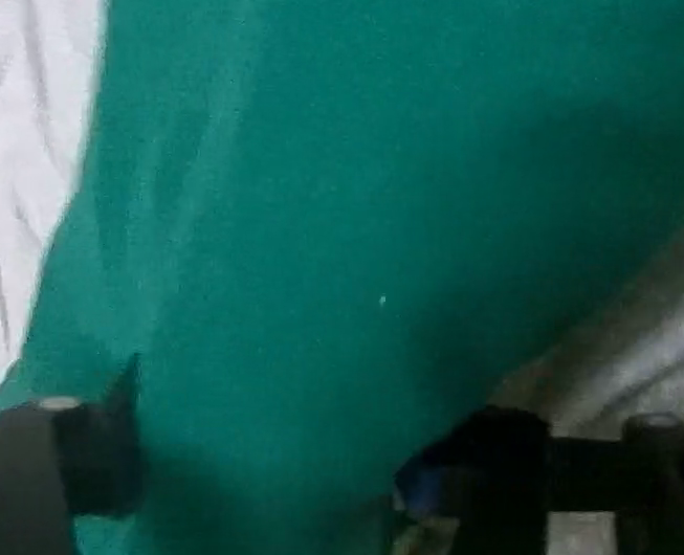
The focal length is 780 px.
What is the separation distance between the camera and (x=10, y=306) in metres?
0.516

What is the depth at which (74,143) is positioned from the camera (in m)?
0.461

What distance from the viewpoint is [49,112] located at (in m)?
0.490

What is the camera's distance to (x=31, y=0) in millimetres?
520
